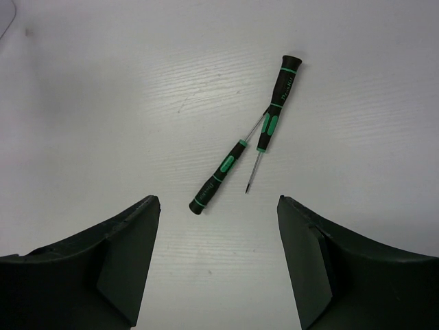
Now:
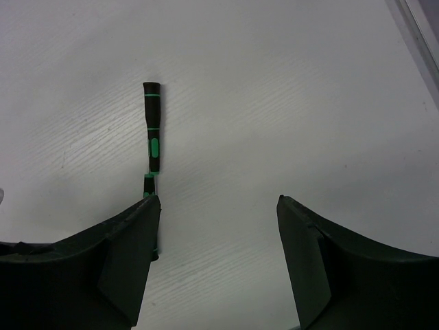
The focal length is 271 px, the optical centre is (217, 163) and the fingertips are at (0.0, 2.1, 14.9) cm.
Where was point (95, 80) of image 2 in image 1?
[242, 38]
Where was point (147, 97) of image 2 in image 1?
[282, 71]
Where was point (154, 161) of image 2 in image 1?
[265, 138]
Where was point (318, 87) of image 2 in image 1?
out of view
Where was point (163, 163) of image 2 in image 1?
[273, 142]
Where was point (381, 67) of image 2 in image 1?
out of view
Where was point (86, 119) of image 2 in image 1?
[219, 74]
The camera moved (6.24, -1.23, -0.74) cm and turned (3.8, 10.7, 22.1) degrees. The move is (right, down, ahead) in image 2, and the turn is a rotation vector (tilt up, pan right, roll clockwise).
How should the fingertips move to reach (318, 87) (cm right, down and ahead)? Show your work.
Same point in image 1: out of view, so can't triangulate
Depth ≈ 27.0 cm
Right of the camera = (x - centre x) · depth / focal length = (318 - 217) · 27.0 / 271 = 10.1 cm
Down from the camera = (y - centre y) · depth / focal length = (87 - 163) · 27.0 / 271 = -7.6 cm
From the fingertips = (right, down, depth) - fingertips = (10.1, -7.6, 27.0) - (0.0, 2.1, 14.9) = (10.1, -9.7, 12.1) cm
Between the fingers? no
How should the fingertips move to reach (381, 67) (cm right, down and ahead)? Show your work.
Same point in image 1: out of view, so can't triangulate
Depth ≈ 26.1 cm
Right of the camera ≈ 16.0 cm
Down from the camera ≈ -9.4 cm
From the fingertips = (right, down, depth) - fingertips = (16.0, -9.4, 26.1) - (0.0, 2.1, 14.9) = (16.0, -11.5, 11.2) cm
Between the fingers? no
